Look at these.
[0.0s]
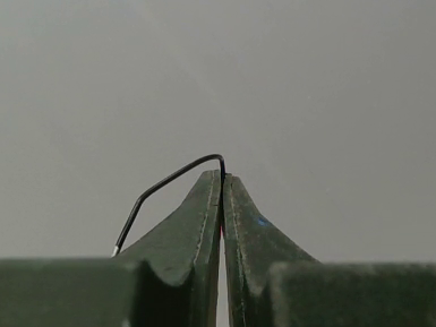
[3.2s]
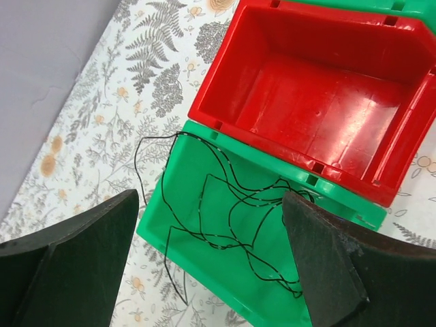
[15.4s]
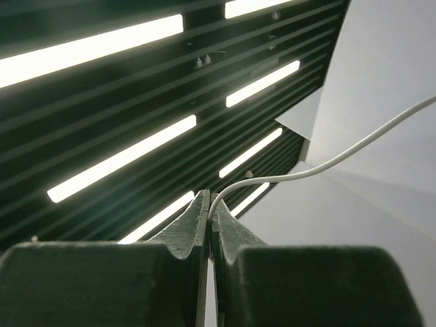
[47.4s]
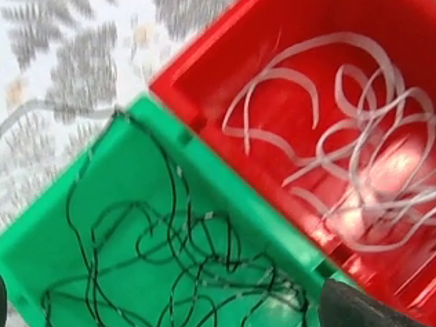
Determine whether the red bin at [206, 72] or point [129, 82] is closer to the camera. The red bin at [206, 72].
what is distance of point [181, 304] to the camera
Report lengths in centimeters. 30.4 cm.
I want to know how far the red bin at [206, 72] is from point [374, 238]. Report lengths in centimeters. 12.6 cm.
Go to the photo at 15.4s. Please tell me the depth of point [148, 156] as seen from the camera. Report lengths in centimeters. 210.7 cm.
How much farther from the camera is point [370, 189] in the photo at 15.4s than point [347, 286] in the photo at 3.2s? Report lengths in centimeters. 79.4 cm.
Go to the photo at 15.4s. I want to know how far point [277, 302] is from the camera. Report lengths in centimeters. 3.0 cm.
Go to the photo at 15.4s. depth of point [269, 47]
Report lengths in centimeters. 251.3 cm.
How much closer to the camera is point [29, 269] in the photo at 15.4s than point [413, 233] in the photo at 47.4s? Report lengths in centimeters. 26.3 cm.
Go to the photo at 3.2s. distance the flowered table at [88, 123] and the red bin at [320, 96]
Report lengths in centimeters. 34.6 cm.
